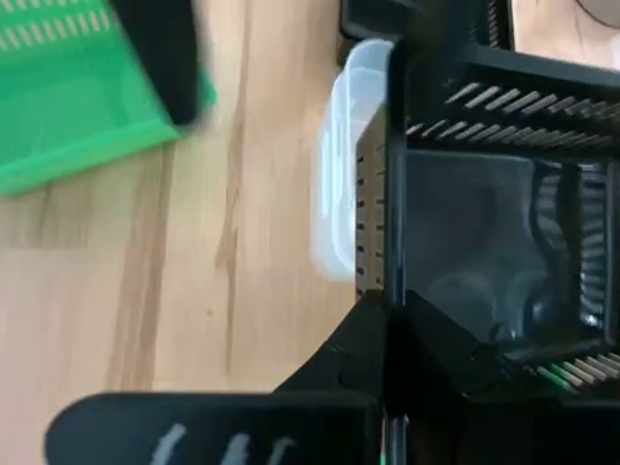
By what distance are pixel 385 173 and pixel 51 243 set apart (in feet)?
0.821

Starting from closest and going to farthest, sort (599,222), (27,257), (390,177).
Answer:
(390,177)
(599,222)
(27,257)

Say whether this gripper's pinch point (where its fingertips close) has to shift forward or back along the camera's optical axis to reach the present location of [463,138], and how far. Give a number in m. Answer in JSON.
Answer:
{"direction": "forward", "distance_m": 0.049}

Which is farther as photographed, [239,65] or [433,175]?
[239,65]

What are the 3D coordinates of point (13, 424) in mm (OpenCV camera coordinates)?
(-166, 108, 247)

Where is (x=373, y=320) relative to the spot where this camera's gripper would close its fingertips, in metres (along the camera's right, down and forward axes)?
(-0.007, -0.002, -0.025)

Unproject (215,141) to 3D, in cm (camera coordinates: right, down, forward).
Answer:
(-6.9, -6.7, 31.4)

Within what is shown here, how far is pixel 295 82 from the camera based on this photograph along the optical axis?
0.343 metres

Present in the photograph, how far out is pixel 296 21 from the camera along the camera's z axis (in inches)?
14.04

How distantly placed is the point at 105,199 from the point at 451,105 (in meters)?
0.240

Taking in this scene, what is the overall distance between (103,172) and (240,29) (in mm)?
156

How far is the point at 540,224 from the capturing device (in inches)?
7.07

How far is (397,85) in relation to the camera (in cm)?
9.7

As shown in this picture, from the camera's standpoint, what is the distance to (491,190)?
0.566ft

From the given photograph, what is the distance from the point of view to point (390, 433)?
8.8 cm

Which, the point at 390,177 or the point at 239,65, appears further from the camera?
the point at 239,65

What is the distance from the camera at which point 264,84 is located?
0.335 meters

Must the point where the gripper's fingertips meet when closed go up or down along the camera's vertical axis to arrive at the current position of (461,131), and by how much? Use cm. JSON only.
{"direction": "up", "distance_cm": 5.7}

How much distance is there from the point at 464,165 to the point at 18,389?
0.271m

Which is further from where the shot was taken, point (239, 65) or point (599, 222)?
point (239, 65)

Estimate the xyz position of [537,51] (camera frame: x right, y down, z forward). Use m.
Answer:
(0.245, -0.195, 0.427)

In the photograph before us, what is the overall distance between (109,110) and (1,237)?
105 millimetres

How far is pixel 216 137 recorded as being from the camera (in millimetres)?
315

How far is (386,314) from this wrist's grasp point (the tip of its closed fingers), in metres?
0.019

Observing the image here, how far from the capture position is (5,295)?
261 mm

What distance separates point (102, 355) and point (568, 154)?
0.280m

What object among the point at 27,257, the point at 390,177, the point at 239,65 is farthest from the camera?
the point at 239,65
